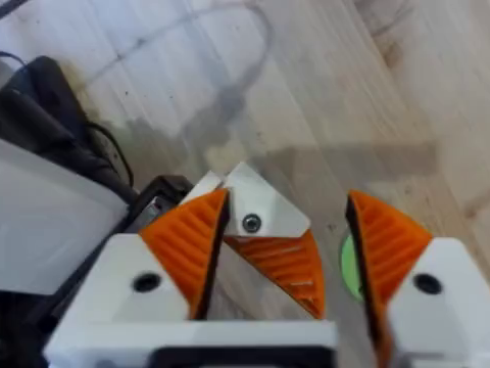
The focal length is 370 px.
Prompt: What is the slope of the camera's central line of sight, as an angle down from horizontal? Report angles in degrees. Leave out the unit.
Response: 78

